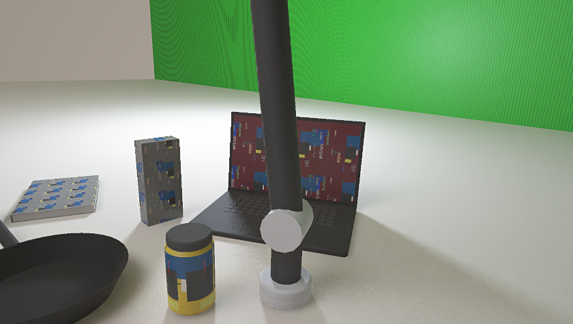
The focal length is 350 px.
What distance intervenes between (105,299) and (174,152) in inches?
13.38

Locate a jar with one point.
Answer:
[189,268]

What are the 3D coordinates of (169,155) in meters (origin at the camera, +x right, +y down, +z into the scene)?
(-0.258, -0.014, 0.782)

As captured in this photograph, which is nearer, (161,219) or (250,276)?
(250,276)

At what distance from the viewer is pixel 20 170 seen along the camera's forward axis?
3.682ft

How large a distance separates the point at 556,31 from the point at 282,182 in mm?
2474

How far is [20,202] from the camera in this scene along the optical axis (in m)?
0.84

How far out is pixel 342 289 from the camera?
59.5 cm

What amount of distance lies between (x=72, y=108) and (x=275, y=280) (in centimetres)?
233.6

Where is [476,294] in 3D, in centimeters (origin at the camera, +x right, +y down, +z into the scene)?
(32.1, 22.4, 59.6)

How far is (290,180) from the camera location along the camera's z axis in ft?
1.65

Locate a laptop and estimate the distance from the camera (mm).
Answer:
[320,180], 919 mm

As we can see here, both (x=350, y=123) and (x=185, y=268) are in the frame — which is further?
(x=350, y=123)

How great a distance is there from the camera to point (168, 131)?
1755 millimetres

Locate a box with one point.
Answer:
(159,179)

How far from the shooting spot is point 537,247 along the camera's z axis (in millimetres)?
760

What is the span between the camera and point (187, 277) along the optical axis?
0.50 metres

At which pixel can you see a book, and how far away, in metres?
[57,198], 0.871 metres

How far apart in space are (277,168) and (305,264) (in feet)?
0.83

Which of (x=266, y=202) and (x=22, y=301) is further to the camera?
(x=266, y=202)

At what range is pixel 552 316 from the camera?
0.55 metres
